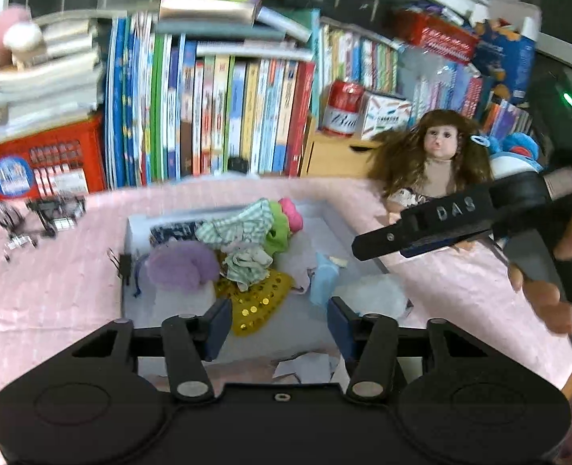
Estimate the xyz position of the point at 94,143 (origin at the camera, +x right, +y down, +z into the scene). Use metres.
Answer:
(-0.295, -0.138, 0.378)

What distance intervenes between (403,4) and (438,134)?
0.38m

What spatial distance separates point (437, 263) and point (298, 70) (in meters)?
0.41

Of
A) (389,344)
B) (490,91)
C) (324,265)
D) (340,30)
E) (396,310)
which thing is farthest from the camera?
(490,91)

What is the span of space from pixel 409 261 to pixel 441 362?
39.3 cm

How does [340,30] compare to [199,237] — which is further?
[340,30]

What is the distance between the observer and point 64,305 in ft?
0.86

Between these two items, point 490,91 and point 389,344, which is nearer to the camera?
point 389,344

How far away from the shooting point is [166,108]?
43.7 centimetres

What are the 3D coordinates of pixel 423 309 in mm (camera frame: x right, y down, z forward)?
(182, 101, 355)

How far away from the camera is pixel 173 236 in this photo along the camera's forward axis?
0.34 m

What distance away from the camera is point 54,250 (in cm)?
32.0

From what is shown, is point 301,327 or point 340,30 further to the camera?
point 340,30

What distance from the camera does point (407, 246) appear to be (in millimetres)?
177

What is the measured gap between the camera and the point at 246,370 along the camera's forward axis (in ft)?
0.82

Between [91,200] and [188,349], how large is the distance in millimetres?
454

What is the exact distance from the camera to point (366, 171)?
2.048ft

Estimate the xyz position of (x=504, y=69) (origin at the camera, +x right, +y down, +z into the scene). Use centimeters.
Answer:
(58.3, -43.2, 54.4)

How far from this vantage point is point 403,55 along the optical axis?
1.752ft

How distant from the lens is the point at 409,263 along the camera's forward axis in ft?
1.39

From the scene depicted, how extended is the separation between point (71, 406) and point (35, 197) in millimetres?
529

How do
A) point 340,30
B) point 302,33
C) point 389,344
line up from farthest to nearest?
point 340,30, point 302,33, point 389,344

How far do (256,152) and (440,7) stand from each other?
1.787 feet
